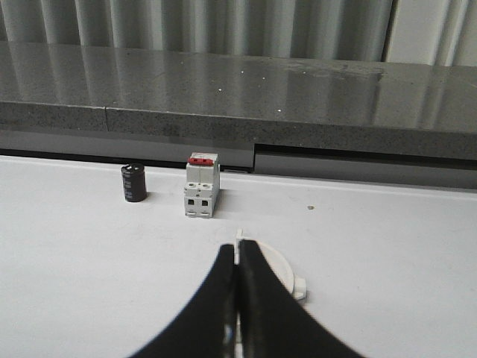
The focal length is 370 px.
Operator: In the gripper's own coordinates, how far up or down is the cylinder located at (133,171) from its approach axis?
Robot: down by 10.4 centimeters
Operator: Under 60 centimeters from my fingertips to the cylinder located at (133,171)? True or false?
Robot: true
